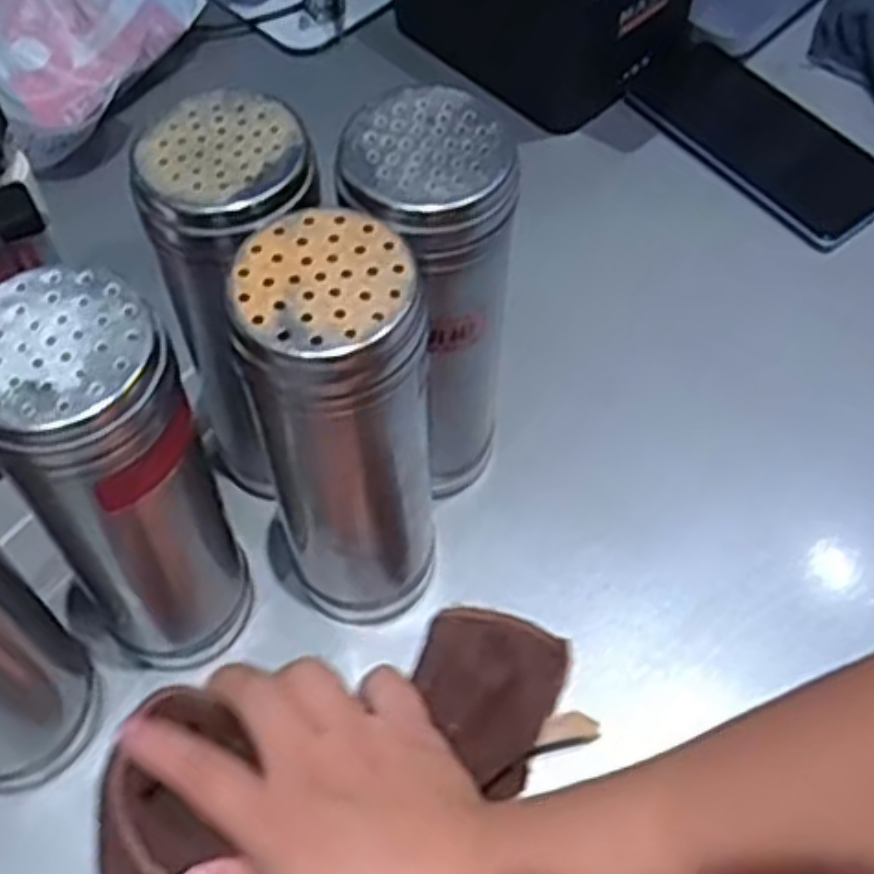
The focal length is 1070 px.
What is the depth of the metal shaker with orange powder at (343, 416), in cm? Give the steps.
Opposite edges: (306, 210), (387, 620)
Actual span: about 16.0 cm
Apparent span = sqrt((387 - 306)^2 + (620 - 210)^2) = 418 px
Depth = focal length * actual span / apparent span = 1070 * 16.0 / 418 = 41.0 cm
